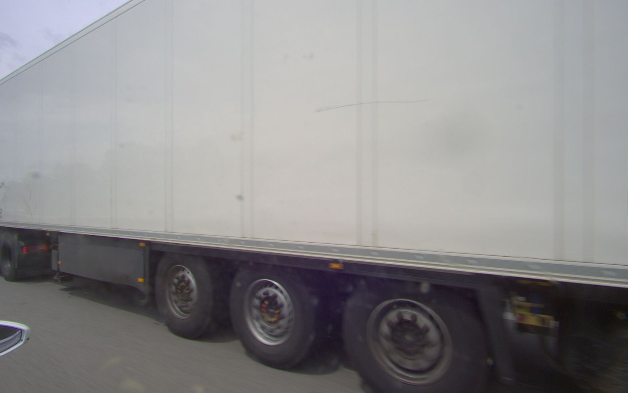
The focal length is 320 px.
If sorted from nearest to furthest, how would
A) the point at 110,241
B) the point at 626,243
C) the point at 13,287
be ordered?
the point at 626,243, the point at 110,241, the point at 13,287

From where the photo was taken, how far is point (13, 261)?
634 centimetres

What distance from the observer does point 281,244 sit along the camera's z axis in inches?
112

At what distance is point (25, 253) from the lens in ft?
20.4

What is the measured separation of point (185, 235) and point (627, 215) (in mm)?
3536

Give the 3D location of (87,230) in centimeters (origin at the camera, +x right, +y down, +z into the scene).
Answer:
(-338, 40, 478)

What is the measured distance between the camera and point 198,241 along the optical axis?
3.36m

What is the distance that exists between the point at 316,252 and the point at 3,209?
25.2 feet

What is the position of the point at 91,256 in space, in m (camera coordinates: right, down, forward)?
(-3.27, 0.77, 4.72)

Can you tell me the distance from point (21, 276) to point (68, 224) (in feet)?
11.2

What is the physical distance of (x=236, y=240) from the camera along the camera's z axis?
310 centimetres

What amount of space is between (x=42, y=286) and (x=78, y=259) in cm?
74

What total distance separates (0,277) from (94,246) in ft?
13.3

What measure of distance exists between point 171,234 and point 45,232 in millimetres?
4240

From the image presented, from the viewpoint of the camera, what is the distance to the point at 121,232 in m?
4.28

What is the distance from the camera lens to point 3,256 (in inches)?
267

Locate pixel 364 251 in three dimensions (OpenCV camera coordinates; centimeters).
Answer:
(36, 34, 234)

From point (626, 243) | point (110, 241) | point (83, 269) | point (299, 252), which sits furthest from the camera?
point (83, 269)

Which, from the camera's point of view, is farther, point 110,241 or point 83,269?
point 83,269

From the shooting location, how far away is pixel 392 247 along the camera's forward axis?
2264 millimetres

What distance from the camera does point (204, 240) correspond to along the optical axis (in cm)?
332

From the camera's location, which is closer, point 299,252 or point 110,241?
point 299,252
